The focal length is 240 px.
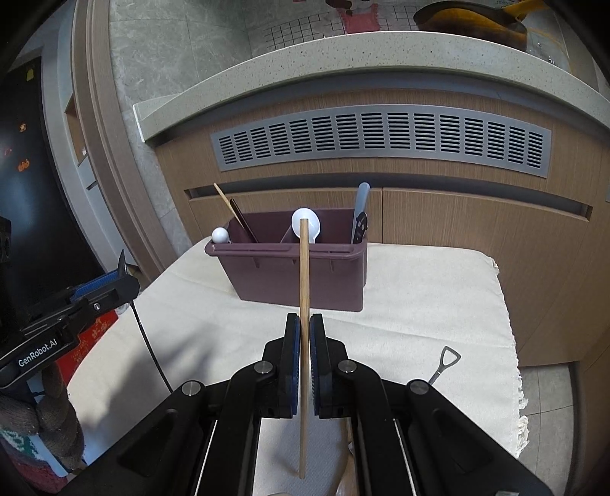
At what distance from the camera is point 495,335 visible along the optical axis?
0.651ft

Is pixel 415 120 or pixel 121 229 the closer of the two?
pixel 415 120

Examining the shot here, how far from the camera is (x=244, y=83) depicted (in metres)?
0.28

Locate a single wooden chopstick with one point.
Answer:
[303,289]

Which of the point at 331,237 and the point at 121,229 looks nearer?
the point at 331,237

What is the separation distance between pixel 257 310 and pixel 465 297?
0.29m

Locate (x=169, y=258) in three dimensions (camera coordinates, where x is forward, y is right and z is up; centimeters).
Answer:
(53.5, -34.3, 0.2)

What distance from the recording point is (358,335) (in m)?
0.25

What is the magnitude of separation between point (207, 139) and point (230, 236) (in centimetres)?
23.9

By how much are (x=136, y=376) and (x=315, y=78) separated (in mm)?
493

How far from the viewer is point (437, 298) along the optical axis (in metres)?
0.27

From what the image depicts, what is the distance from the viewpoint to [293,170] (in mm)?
374

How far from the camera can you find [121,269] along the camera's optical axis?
0.507 feet

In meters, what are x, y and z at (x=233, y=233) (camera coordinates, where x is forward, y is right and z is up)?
(0.311, -0.096, 0.034)

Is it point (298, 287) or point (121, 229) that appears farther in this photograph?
point (121, 229)

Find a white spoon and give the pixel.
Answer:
[314,225]

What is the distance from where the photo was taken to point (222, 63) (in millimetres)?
569

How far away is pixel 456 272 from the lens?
0.29m
